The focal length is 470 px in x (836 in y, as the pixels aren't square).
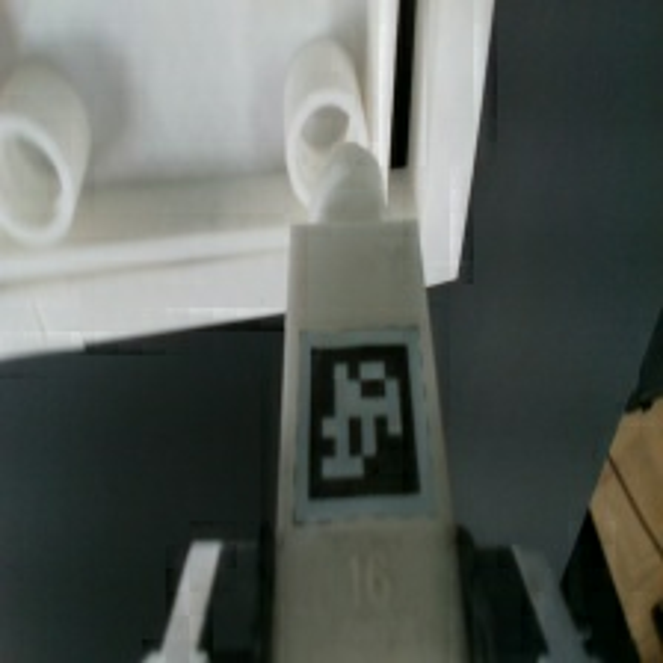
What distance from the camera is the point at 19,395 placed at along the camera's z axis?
0.248 m

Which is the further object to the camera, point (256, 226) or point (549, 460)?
point (549, 460)

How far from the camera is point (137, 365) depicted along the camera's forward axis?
0.251m

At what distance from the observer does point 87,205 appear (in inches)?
7.72

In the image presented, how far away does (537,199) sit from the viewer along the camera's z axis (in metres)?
0.246

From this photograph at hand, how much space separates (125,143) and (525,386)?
0.807 feet

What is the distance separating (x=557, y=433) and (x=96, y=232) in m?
0.296

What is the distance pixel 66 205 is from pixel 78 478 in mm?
141

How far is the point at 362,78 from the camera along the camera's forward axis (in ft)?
0.647

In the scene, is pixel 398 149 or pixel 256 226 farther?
pixel 398 149

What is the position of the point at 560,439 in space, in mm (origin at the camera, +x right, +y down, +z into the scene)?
(160, 45, 334)

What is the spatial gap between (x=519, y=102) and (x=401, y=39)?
63mm

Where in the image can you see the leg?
[362, 386]

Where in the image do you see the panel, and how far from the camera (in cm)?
(179, 267), 19.6 cm

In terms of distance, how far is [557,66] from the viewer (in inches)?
8.56

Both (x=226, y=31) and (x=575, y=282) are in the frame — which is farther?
(x=575, y=282)

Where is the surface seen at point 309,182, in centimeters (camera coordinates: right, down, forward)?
(-1.1, -3.3, 19.2)

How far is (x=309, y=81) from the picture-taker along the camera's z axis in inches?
7.10

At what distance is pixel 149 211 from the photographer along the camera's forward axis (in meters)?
0.197
